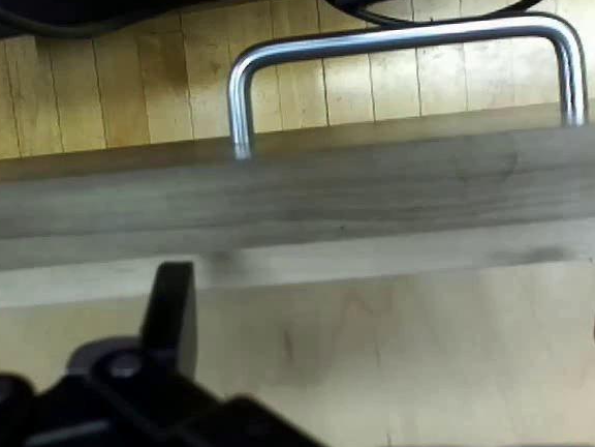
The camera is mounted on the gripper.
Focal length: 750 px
The metal bar handle at (405, 36) vs the pulled-out wooden drawer at (311, 194): is the first one farther from the camera? Yes.
Which one is more in the foreground, the surface at (144, 45) or the surface at (11, 260)? surface at (11, 260)
What is the depth value of the surface at (221, 25), in millimetres? 945
distance camera the surface at (570, 182)
(Unit: millimetres) 163
closer one? the surface at (314, 101) / the surface at (23, 327) surface at (23, 327)
i need the depth for the surface at (115, 79)
(Unit: millimetres) 956
